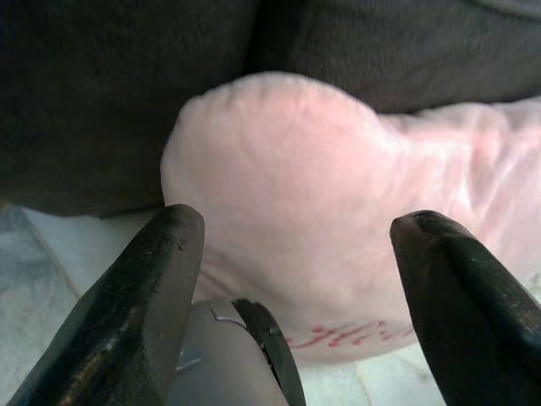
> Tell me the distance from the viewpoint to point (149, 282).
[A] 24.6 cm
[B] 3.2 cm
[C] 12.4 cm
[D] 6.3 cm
D
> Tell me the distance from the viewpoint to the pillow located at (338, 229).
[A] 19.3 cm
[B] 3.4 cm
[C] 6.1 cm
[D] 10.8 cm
A
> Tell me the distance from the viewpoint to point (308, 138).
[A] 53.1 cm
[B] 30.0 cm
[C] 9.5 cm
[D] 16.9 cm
D
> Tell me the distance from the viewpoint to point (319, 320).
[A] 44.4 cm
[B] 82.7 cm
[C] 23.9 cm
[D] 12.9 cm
C
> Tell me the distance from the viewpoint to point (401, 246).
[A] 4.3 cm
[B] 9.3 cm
B
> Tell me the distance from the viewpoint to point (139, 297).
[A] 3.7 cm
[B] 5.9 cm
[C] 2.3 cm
B
